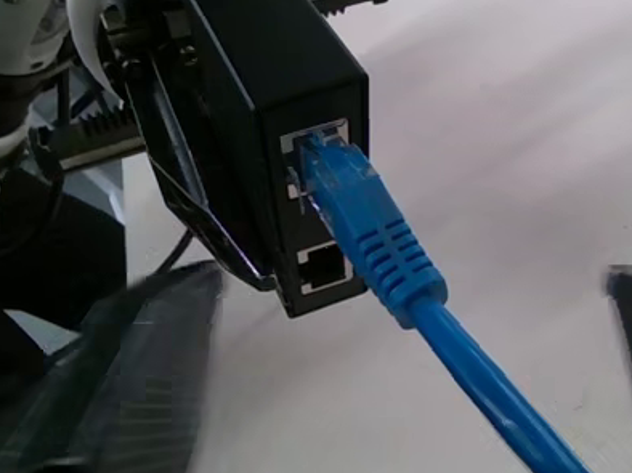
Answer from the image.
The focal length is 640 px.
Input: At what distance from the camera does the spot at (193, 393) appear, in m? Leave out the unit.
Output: 0.088
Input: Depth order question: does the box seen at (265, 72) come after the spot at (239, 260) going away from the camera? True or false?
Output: false
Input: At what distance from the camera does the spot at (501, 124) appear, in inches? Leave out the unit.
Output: 12.8
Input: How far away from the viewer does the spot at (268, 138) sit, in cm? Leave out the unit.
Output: 10.9
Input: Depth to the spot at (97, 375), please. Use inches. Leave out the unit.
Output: 2.6
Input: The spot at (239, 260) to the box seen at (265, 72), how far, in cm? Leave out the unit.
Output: 4.3
